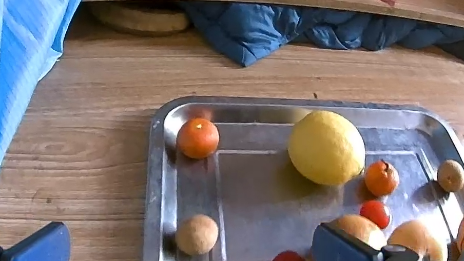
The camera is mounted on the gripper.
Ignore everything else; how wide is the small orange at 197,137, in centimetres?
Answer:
Around 3.3 cm
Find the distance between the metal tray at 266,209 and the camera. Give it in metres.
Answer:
Around 0.280 m
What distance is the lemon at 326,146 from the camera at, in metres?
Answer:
Around 0.270 m
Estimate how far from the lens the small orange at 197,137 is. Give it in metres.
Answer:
Around 0.296 m
